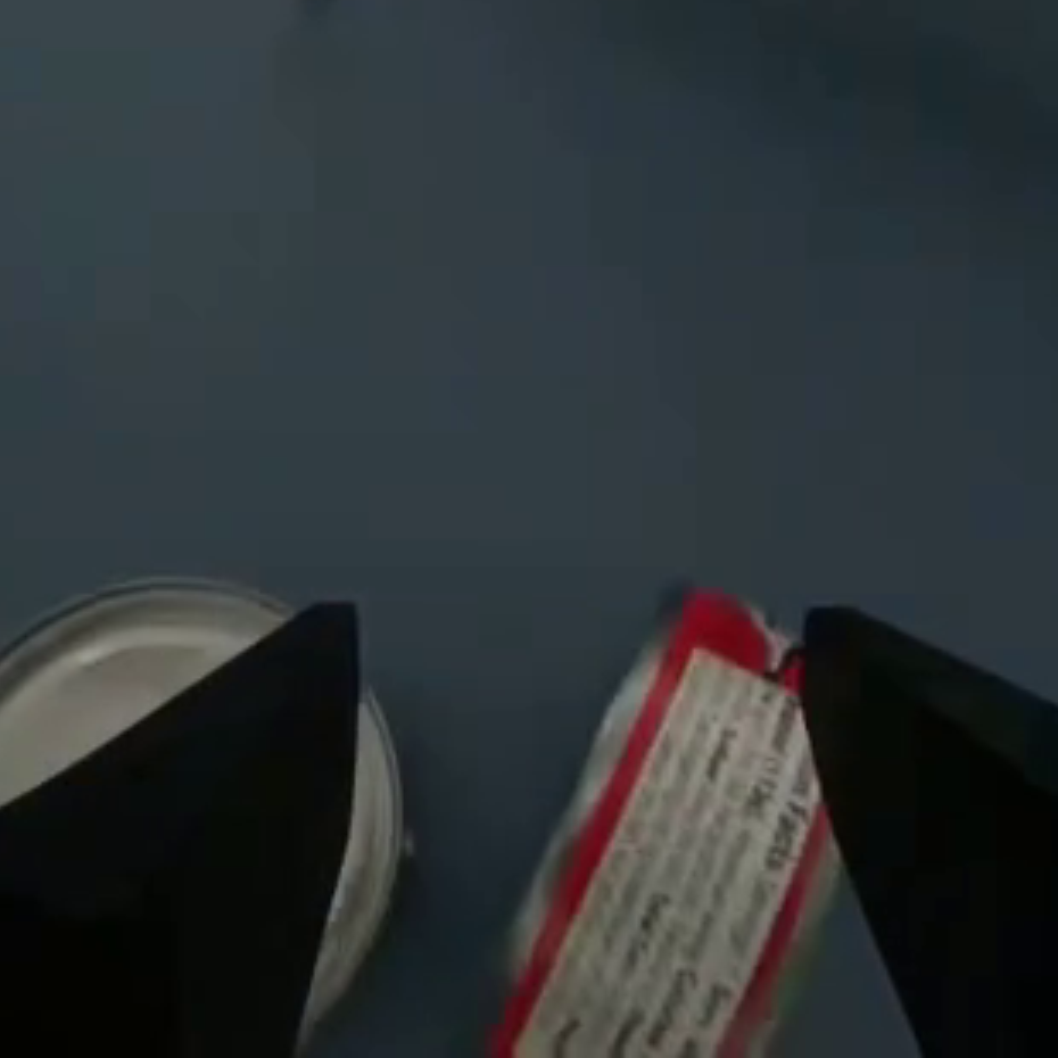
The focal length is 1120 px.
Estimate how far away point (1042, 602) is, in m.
0.246
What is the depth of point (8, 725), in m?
0.197
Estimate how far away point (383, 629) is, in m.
0.243
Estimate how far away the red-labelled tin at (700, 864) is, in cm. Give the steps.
Actual span ≈ 3.2 cm
Edge pixels: (567, 807), (821, 916)
Apparent span = √((821 − 567)² + (916 − 807)²) = 276 px
Distance = focal length × actual span / apparent span = 1120 × 3.2 / 276 = 13.0 cm
